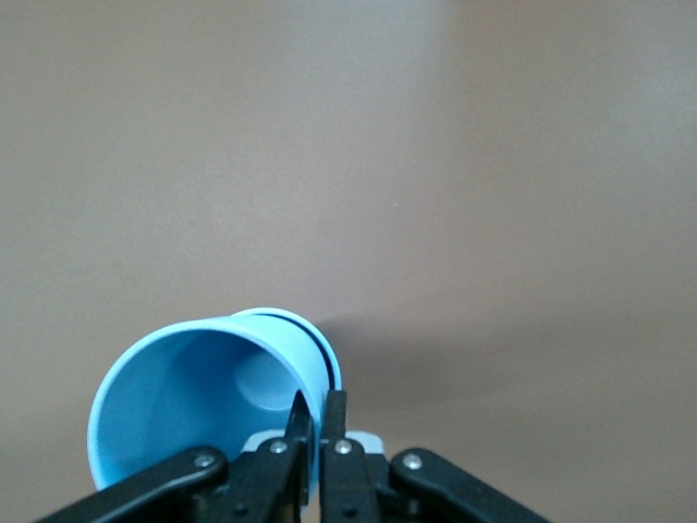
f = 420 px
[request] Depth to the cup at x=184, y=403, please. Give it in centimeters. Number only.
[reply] 18.4
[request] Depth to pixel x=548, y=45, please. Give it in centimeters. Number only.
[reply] 31.3
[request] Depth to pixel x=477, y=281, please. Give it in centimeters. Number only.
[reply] 31.1
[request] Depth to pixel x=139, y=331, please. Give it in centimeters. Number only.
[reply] 31.5
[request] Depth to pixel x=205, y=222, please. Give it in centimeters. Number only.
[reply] 31.5
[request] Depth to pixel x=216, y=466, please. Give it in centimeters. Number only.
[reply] 10.8
